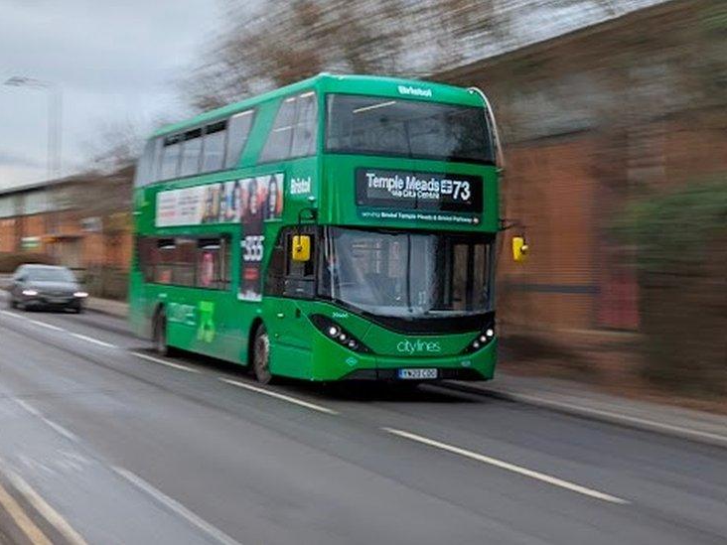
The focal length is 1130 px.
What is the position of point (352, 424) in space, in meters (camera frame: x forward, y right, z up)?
(12.26, -0.12, -1.65)

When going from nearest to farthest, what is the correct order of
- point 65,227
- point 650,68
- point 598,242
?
point 650,68
point 598,242
point 65,227

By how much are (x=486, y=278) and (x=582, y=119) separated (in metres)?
4.30

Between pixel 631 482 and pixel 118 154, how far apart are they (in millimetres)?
44112

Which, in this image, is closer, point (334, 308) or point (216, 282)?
point (334, 308)

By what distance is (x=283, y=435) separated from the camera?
11295mm

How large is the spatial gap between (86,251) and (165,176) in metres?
47.1

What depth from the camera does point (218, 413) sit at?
12864mm

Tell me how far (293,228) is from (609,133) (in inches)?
215

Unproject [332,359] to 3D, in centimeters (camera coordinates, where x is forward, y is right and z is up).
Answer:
(1399, -39, -108)

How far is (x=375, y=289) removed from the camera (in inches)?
559

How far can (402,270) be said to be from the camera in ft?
47.1

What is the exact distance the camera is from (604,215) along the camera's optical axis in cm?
1827

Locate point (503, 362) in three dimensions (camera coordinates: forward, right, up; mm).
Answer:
(19624, 2433, -1576)

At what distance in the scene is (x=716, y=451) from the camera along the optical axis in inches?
436

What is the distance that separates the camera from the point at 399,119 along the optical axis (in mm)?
14544

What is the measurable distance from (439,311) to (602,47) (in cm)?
549

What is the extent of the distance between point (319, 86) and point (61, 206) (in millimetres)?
45846

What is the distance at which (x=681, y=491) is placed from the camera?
8.80 metres

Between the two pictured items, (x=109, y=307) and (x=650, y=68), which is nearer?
(x=650, y=68)

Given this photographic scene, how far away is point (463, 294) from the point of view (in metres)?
14.7

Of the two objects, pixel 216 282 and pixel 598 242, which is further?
pixel 598 242

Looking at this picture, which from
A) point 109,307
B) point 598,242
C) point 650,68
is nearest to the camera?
point 650,68
